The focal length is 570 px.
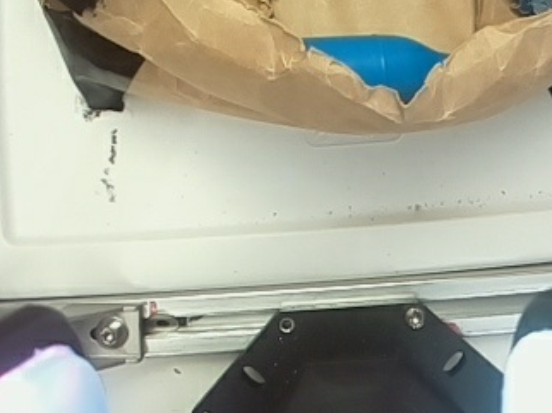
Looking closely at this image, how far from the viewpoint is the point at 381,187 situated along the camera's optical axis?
275 millimetres

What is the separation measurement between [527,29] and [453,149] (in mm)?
123

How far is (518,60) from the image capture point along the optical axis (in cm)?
15.6

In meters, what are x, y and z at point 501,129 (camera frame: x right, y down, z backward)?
(0.110, -0.037, -0.271)

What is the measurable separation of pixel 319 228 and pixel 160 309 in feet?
0.286

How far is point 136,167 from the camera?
11.08 inches

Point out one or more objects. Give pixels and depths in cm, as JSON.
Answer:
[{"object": "bottle", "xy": [381, 55], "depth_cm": 24.4}, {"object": "white board", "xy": [324, 194], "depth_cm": 27.7}]

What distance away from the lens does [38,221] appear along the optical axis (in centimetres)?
28.6

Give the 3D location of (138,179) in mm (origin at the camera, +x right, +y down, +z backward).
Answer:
(-69, -13, -282)

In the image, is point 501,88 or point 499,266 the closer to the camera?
point 501,88

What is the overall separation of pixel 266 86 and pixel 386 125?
0.121ft

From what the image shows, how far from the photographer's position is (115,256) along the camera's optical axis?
0.283 meters

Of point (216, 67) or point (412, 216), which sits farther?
point (412, 216)

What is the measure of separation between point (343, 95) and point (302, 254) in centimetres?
13.5

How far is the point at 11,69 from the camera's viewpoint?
0.926 ft

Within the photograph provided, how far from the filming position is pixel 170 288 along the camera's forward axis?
284 mm

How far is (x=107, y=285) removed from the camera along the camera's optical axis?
284 millimetres
